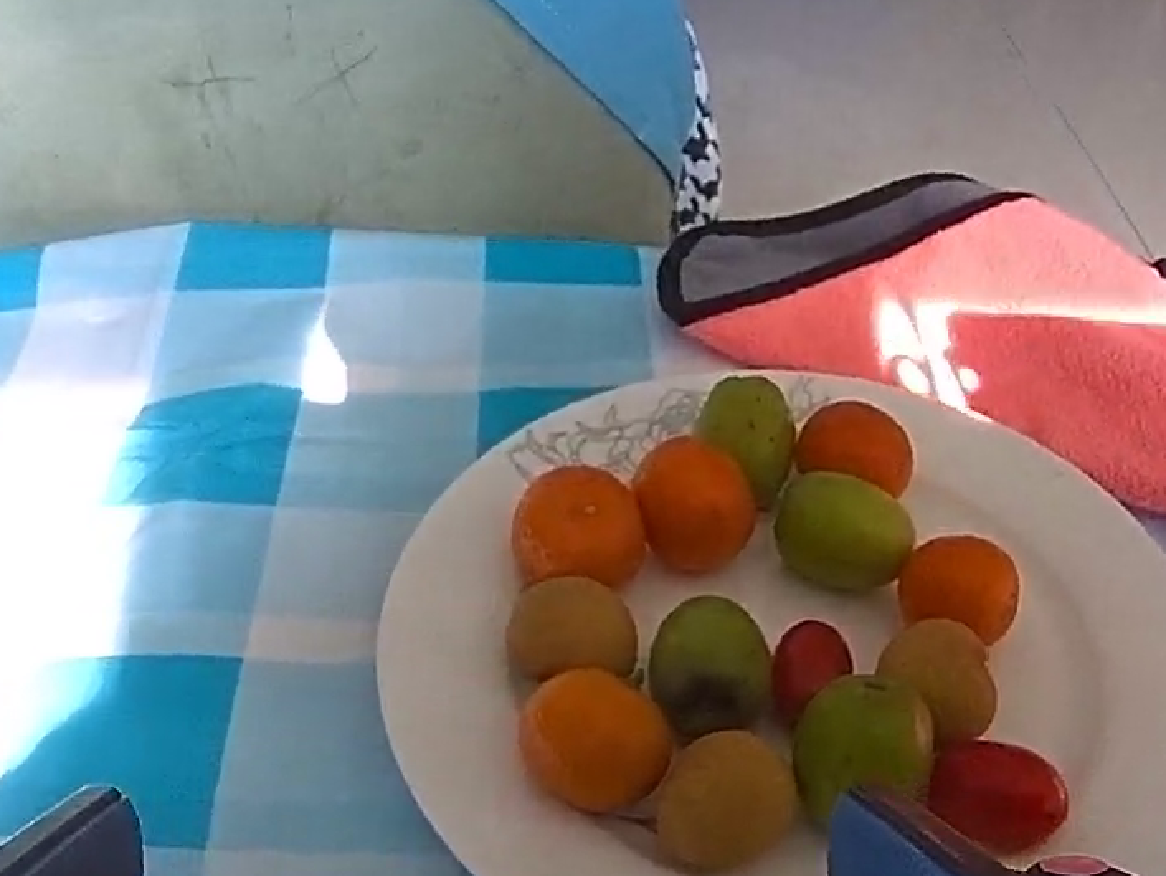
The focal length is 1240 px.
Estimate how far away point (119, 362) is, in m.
0.405
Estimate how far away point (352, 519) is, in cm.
34.0
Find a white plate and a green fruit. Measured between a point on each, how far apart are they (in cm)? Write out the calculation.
White plate: pixel (1105, 665), depth ≈ 27.3 cm
Green fruit: pixel (838, 531), depth ≈ 29.1 cm
Offset in the image plane ≈ 7.3 cm
Depth offset = 29.1 − 27.3 = 1.8 cm
Distance = √(offset in the image plane² + depth offset²) = √(7.3² + 1.8²) = 7.5 cm
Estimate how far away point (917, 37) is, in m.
1.410
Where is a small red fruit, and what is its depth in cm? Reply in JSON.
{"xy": [811, 650], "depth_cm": 26.7}
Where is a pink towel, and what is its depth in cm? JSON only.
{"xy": [966, 291], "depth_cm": 37.7}
